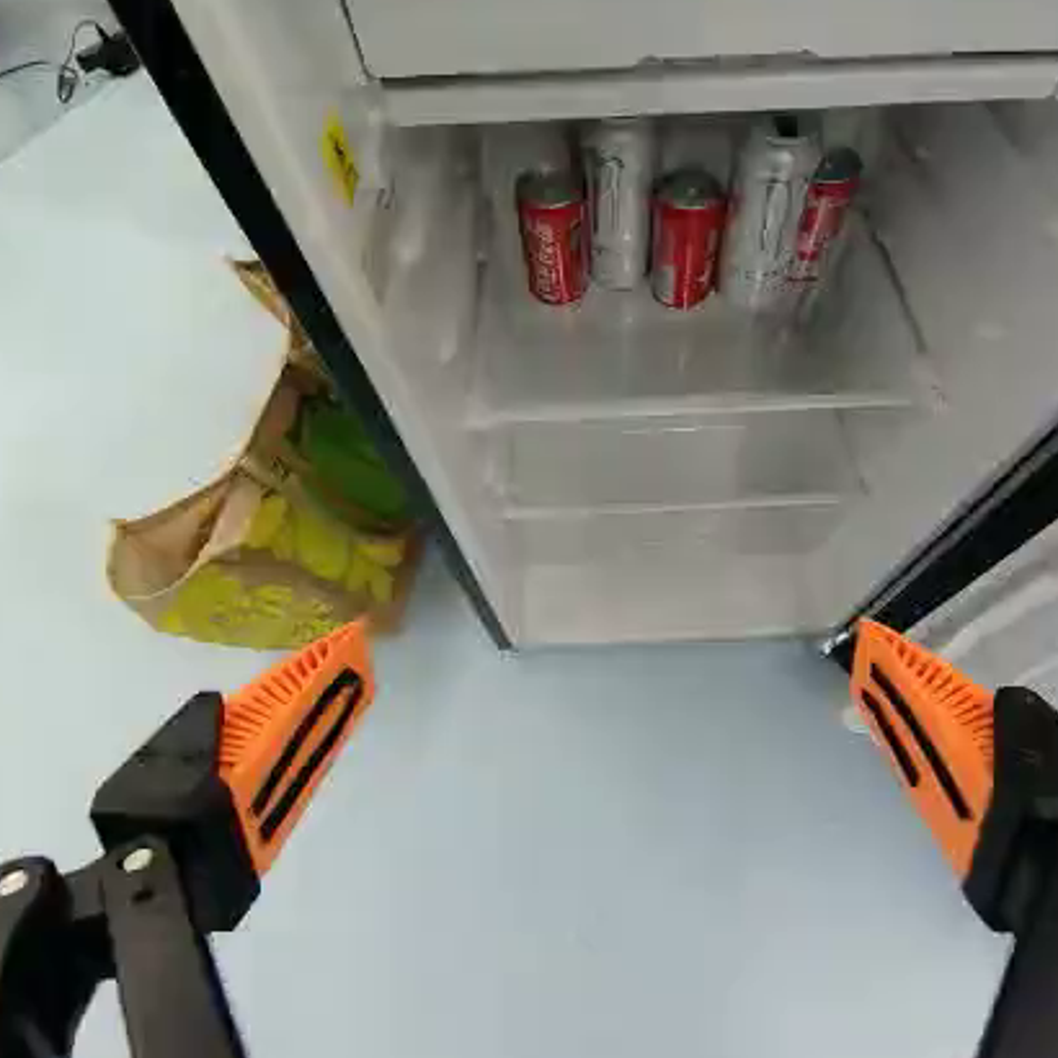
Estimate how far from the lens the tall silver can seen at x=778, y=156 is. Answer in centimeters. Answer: 43.6 cm
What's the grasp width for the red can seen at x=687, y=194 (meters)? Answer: 0.053 m
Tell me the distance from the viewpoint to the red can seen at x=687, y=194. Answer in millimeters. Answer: 483 mm
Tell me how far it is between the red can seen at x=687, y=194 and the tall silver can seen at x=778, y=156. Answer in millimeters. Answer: 75 mm
